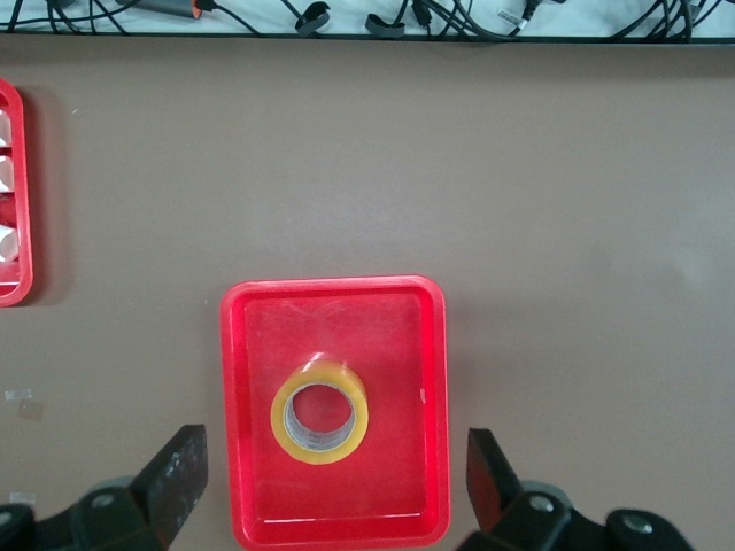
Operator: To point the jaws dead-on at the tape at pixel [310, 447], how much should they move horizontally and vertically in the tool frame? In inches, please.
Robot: left by 2.2 in, then down by 7.1 in
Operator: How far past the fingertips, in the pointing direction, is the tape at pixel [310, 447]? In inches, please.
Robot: approximately 13.3 in
